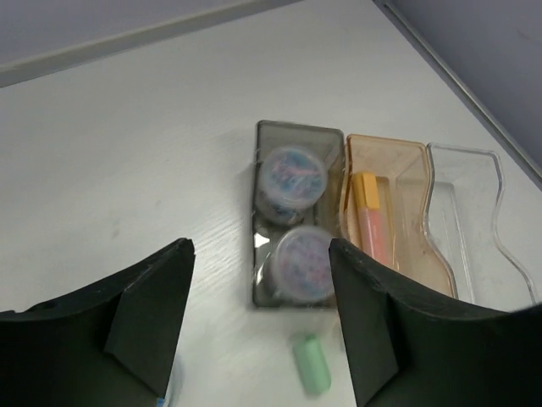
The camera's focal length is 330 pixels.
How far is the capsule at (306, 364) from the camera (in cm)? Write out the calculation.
True size ≈ 2.6 cm
Opposite edges: (296, 368), (325, 358)
Size in pixels = sqrt((325 - 296)^2 + (368 - 358)^2) = 31 px
Depth = focal length * true size / size in pixels = 330 * 2.6 / 31 = 27.7 cm
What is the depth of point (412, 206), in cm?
32.5
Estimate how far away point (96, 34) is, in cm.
37.6
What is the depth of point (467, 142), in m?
0.418
